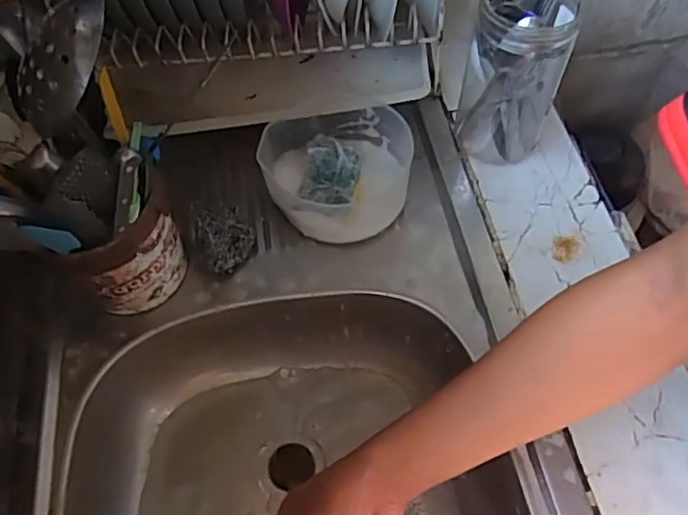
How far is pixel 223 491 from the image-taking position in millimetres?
579

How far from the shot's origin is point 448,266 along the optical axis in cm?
58.5

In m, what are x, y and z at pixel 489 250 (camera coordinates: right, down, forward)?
(0.143, -0.007, 0.583)

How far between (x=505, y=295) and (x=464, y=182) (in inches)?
5.31

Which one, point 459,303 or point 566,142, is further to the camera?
point 566,142

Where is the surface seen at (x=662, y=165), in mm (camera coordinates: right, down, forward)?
(478, -139, 902)

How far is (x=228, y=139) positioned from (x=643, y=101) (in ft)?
2.838

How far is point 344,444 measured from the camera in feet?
2.005

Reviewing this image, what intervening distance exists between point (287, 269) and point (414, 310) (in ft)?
0.433

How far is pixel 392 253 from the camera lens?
59.9cm

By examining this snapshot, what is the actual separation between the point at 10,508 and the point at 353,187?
0.411m

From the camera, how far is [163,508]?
56.1 centimetres

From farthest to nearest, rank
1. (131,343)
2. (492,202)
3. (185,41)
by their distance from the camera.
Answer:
(185,41)
(492,202)
(131,343)

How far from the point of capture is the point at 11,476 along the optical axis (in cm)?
47.0

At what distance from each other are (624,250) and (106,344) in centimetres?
50.6

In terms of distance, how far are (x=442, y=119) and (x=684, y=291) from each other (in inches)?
15.36

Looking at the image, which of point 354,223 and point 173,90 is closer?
point 354,223

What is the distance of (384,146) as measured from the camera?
0.644 m

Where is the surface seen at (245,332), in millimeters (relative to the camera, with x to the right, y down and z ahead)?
(-102, 77, 605)

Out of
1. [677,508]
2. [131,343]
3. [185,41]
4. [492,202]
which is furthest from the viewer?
[185,41]

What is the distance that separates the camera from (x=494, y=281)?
1.860 feet

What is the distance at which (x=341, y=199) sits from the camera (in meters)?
0.600
